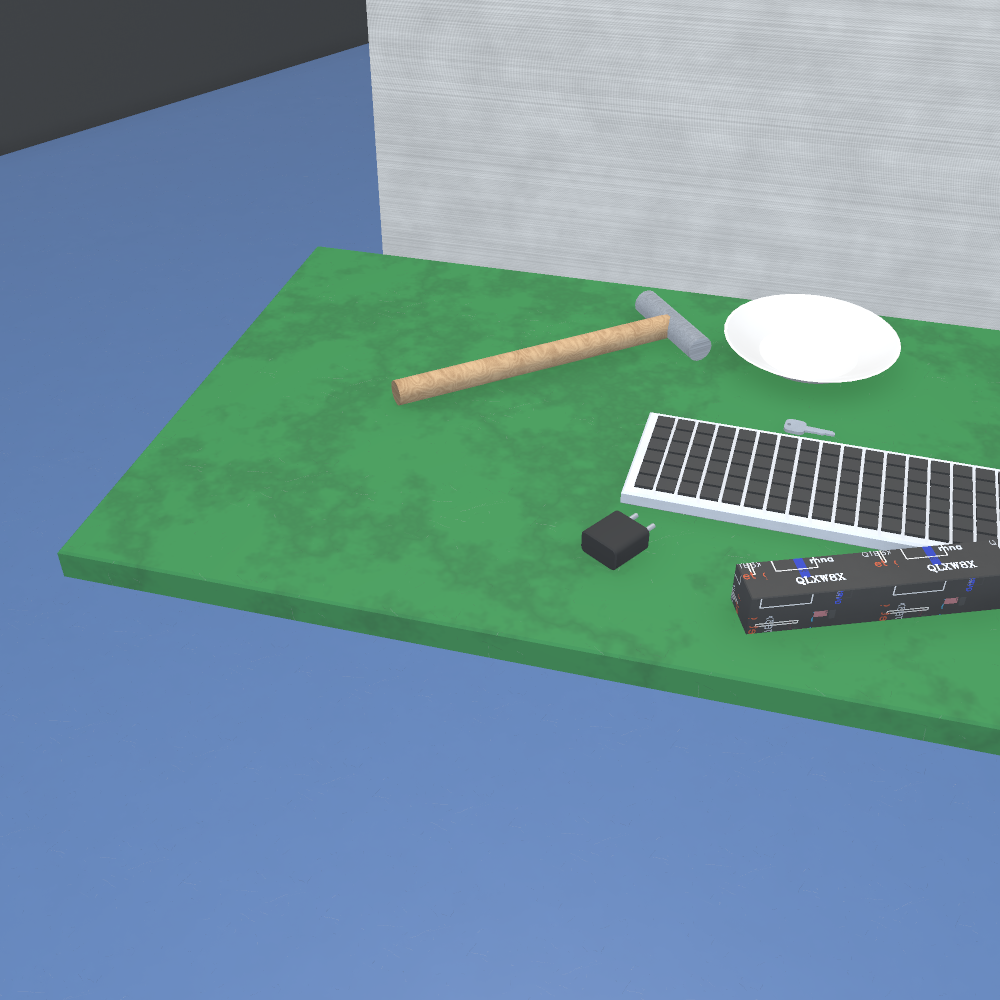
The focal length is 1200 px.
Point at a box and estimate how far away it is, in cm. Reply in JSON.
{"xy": [867, 586], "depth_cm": 90.7}
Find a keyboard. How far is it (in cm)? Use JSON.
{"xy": [811, 486], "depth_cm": 103.8}
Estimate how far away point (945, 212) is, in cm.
146.7
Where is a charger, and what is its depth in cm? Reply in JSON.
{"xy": [615, 539], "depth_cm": 97.4}
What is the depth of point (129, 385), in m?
2.522
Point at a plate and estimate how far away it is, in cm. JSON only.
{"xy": [812, 338], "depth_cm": 126.0}
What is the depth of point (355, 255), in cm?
141.9
